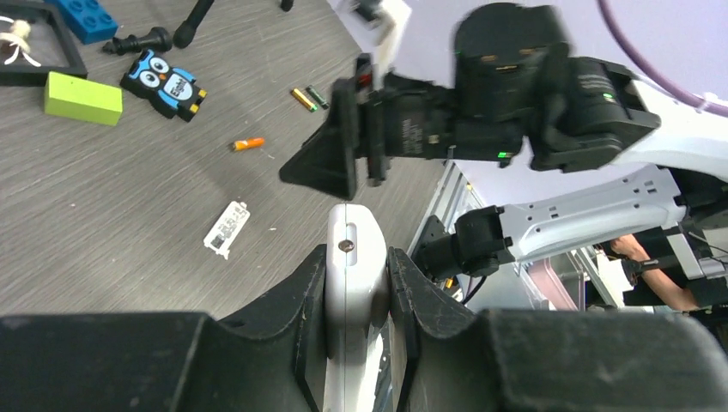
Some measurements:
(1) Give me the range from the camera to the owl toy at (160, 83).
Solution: 36.6cm.
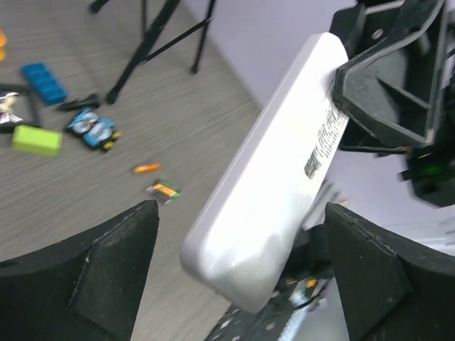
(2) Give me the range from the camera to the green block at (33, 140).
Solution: 40.8cm.
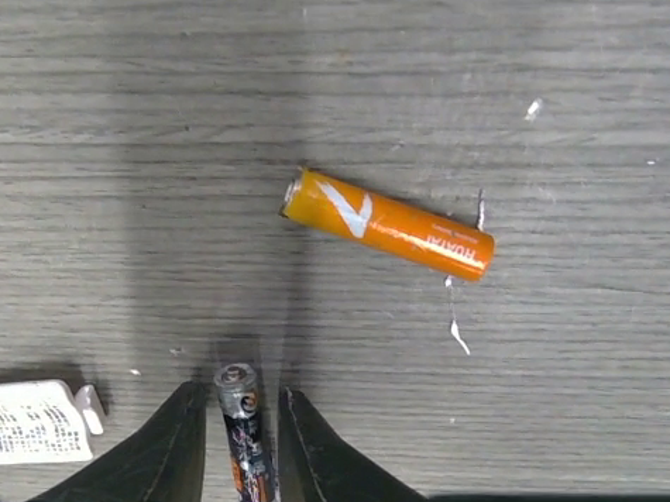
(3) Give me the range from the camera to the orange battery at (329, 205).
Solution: 11.7cm.
